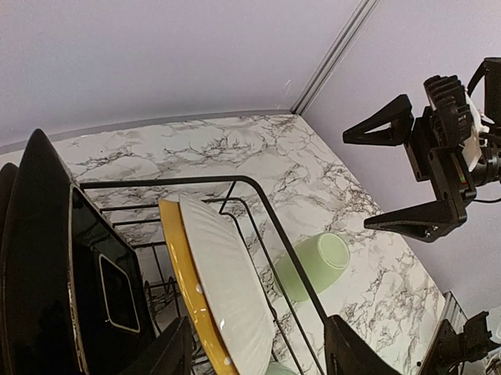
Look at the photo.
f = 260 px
### Which object has the larger distance to the gripper's fingertips, the yellow plate seen at (180, 251) or the dish rack seen at (169, 291)?
dish rack

### In this photo, is the gripper on the right or the left side of the cup seen at (322, 253)?
left

### If someone dragged the yellow plate seen at (180, 251) to the cup seen at (322, 253), would that drag bring the object closer to the camera or farther from it?
farther

